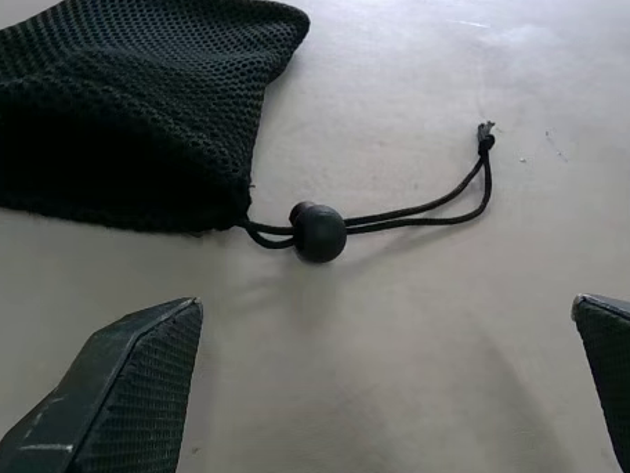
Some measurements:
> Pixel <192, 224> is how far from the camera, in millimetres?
I'd say 146 mm.
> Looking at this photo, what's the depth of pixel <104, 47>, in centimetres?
I'd say 17.6 cm.
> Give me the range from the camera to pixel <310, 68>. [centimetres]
Around 22.1 cm.
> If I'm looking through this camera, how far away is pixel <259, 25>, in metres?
Around 0.230 m.
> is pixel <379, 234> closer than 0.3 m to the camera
yes
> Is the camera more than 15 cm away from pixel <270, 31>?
yes
